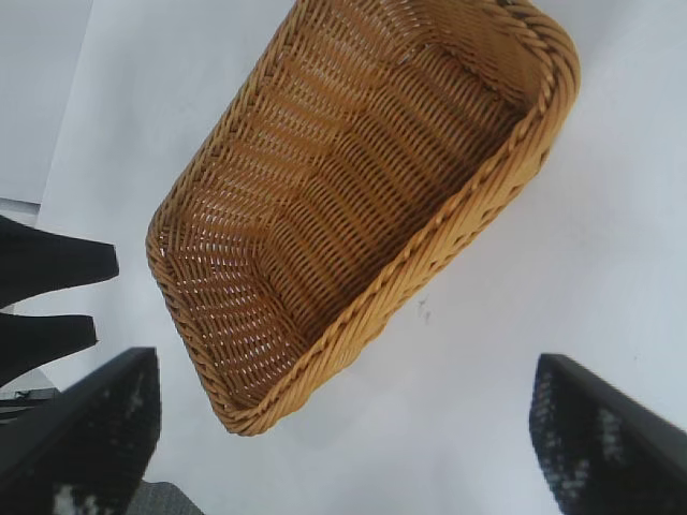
depth check: pixel (392, 493) beyond pixel (330, 158)? True or false?

false

How far does pixel (670, 357) sit from pixel (429, 344) in cm? Digits only.

12.8

So how far is pixel (52, 131) from pixel (61, 189) in cm? Digits only.

8.8

